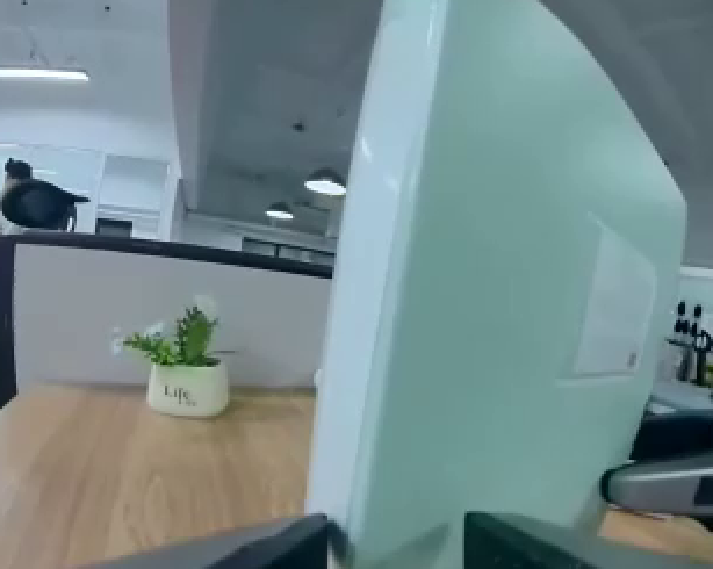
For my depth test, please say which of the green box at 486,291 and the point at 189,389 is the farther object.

The point at 189,389

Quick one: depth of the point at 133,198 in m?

4.35 metres

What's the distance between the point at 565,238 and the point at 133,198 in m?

5.35 metres

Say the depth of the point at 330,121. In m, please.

4.56 metres

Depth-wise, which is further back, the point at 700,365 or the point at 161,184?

The point at 161,184

